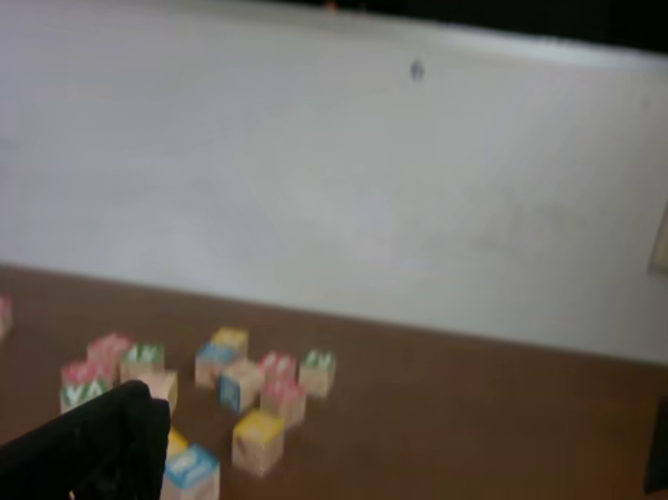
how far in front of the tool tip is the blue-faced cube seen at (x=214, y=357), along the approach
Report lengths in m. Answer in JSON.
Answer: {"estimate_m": 0.297}
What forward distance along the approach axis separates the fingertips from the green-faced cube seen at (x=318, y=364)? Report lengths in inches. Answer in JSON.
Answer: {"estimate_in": 12.0}
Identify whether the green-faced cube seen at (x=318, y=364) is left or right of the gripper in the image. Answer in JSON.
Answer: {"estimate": "left"}
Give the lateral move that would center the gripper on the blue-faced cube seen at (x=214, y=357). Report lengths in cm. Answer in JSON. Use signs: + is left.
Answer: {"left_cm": 17.1}
